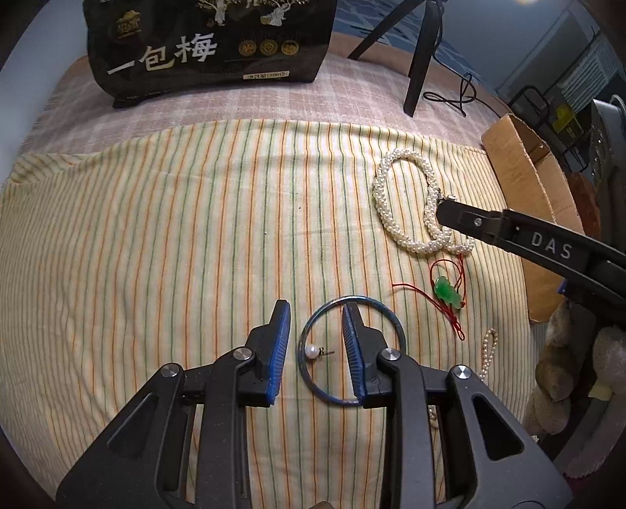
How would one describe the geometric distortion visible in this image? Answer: Wide-angle lens distortion
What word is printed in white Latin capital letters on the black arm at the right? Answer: DAS
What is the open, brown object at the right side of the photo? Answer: A cardboard box
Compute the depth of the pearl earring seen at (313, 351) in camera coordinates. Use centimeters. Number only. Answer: 13.1
